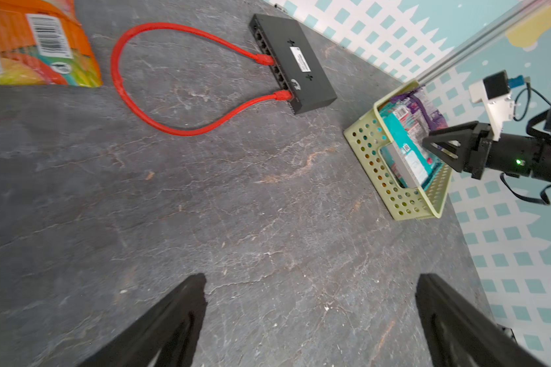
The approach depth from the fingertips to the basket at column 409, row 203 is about ten inches.
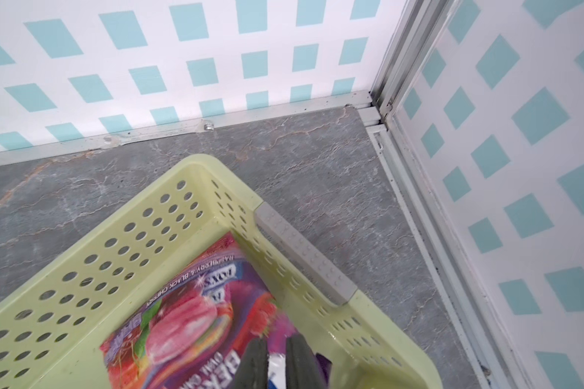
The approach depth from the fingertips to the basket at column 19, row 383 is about two inches.
